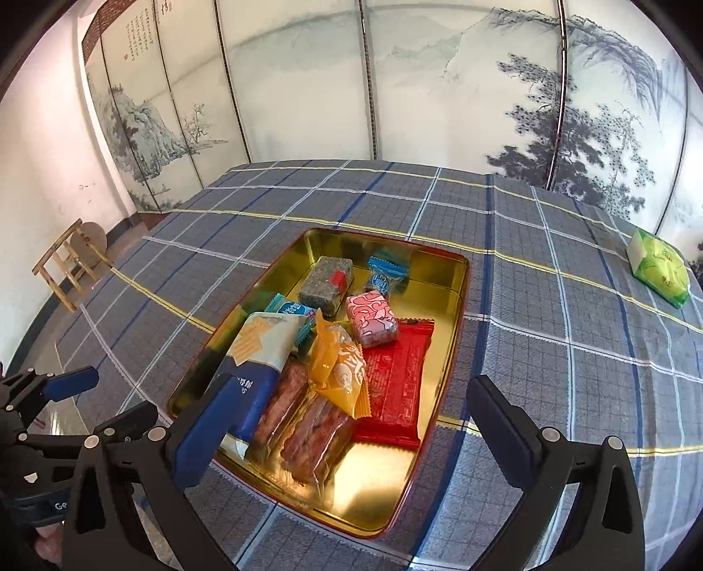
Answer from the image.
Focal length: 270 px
Measure the straight-line distance from the red packet at 394,365 to the pink sweet at 372,318. Report lengths in millimeters.
41

